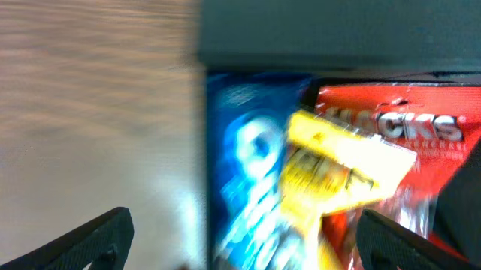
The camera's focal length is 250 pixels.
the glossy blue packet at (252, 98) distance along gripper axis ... 2.6 inches.
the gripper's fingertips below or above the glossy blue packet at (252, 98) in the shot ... Below.
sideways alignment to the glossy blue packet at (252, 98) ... 0.3 inches to the right.
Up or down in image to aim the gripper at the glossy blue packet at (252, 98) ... Up.
